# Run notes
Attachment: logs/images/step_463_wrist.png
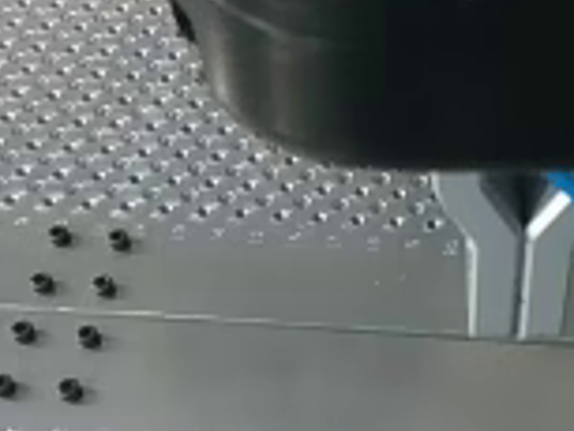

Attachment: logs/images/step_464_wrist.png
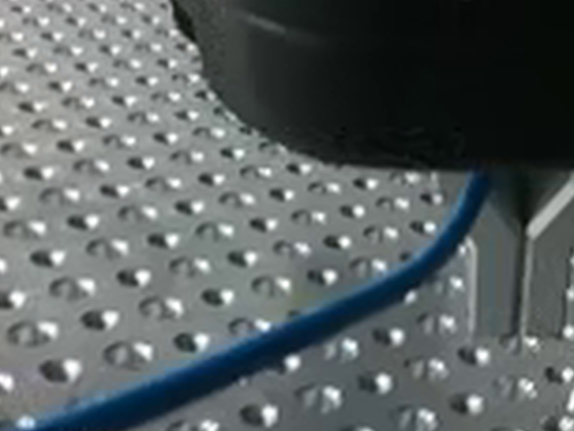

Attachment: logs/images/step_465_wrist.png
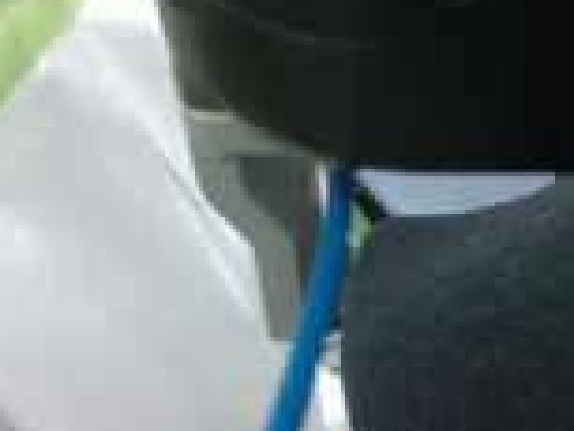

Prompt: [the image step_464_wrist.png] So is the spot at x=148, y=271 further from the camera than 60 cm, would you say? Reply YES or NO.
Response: NO

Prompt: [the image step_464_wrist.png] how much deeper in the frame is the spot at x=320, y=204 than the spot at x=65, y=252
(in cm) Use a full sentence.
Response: The spot at x=320, y=204 is farther from the camera than the spot at x=65, y=252 by 4.1 cm.

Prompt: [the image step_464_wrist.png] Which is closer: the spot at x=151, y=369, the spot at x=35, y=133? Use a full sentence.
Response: The nearer to the camera, of the spot at x=151, y=369 and the spot at x=35, y=133, is the spot at x=151, y=369.

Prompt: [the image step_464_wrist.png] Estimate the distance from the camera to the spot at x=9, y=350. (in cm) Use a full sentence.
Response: Looking through the camera, the spot at x=9, y=350 is about 23.7 cm away.

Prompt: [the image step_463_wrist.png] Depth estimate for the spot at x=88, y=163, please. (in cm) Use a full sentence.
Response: The camera is separated from the spot at x=88, y=163 by 63.1 cm.

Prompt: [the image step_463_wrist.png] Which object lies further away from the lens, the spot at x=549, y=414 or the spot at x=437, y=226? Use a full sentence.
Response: For the spot at x=549, y=414 versus the spot at x=437, y=226, the deeper object is the spot at x=437, y=226.

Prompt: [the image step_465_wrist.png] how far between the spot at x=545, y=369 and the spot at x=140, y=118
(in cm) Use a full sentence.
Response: Measured point to point, the spot at x=545, y=369 and the spot at x=140, y=118 are 28.0 cm apart.

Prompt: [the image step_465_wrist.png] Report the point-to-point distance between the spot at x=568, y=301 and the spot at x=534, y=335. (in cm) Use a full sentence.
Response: The real-world distance between the spot at x=568, y=301 and the spot at x=534, y=335 is approximately 3.0 cm.

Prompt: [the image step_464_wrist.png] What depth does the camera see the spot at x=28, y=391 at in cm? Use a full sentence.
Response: The spot at x=28, y=391 has a depth from the camera of 22.5 cm.

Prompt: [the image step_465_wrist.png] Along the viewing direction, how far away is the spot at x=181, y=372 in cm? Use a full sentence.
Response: The camera is separated from the spot at x=181, y=372 by 54.6 cm.

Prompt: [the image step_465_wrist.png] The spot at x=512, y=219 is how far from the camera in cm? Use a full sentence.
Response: The camera depth at the spot at x=512, y=219 is 79.5 cm.

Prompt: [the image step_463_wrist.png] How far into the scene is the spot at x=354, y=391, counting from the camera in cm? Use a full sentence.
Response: The spot at x=354, y=391 has a depth from the camera of 51.7 cm.

